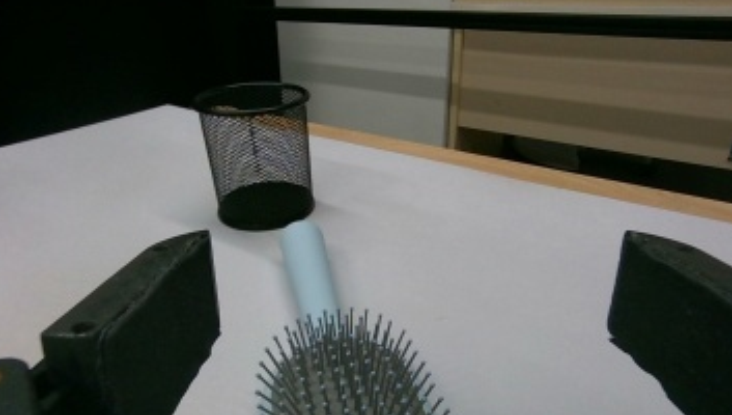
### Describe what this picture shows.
A hairbrush with a light blue handle and an empty-looking black mesh cup rest on a white tabletop, with two dark gripper fingers at the sides of the view.

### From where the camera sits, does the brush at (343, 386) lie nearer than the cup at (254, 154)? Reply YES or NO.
YES

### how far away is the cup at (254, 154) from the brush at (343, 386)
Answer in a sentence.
In the real scene, the brush at (343, 386) and the cup at (254, 154) are separated by 0.205 metres, point to point.

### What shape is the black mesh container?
Roughly cylindrical, slightly wider at the top

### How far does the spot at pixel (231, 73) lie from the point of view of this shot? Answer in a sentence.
The picture puts the spot at pixel (231, 73) at a depth of 1.453 metres.

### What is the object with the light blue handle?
A hairbrush

